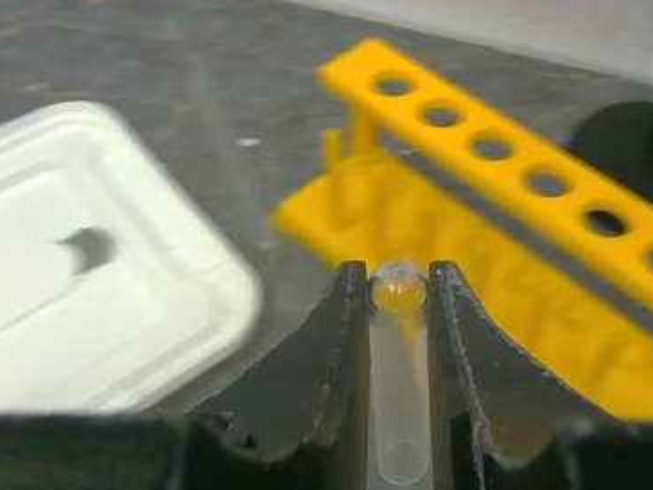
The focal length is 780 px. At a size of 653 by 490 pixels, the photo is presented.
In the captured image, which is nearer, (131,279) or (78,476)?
(78,476)

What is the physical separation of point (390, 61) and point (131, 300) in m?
0.182

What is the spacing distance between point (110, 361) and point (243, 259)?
87 mm

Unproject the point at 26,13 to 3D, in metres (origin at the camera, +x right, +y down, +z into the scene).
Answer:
(-0.223, -0.174, 0.594)

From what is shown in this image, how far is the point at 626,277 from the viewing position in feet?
0.989

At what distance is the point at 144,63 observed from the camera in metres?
0.547

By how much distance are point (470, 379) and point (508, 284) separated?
314 mm

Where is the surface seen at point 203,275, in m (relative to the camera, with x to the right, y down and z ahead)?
(-0.062, 0.015, 0.416)

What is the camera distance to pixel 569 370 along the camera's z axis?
360mm

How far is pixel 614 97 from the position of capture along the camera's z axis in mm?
502

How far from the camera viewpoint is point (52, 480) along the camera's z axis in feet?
0.113

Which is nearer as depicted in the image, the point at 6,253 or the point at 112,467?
the point at 112,467

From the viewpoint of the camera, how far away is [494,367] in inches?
3.63

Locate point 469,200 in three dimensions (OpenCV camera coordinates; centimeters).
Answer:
(8.5, -2.7, 45.3)

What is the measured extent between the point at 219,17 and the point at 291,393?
53.3cm

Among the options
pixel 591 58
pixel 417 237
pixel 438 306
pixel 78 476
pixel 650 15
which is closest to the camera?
pixel 78 476

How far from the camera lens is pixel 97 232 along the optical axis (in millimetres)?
448

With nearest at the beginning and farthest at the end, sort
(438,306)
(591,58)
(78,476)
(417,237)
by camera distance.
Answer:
(78,476) → (438,306) → (417,237) → (591,58)

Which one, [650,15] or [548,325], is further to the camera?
[650,15]

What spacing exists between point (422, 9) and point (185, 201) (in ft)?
0.833

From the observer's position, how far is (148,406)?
377 mm

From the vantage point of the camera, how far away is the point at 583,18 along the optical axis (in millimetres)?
530

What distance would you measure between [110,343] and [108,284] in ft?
0.124
